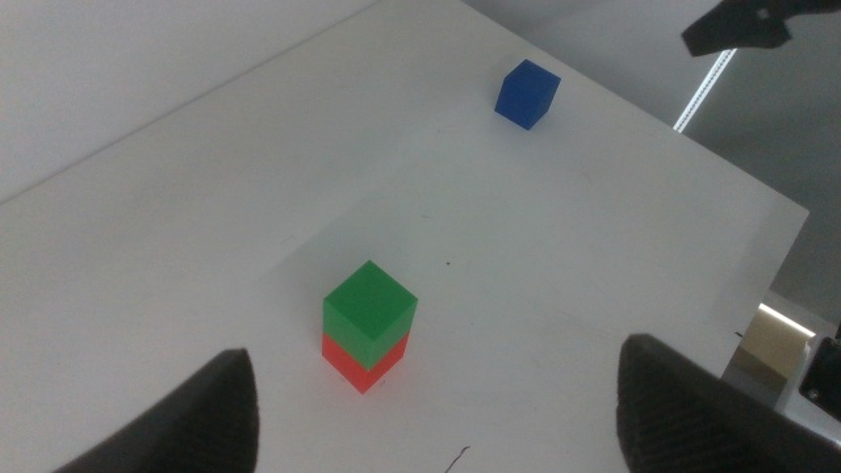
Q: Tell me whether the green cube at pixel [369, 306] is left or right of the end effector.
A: Left, no doubt.
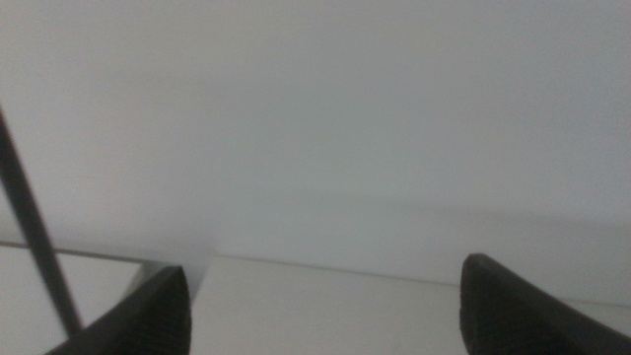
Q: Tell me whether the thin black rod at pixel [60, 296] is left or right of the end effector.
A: Left, no doubt.
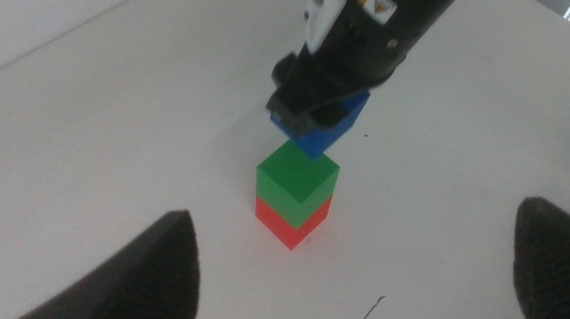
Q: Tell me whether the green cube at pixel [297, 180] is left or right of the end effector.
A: Left, no doubt.
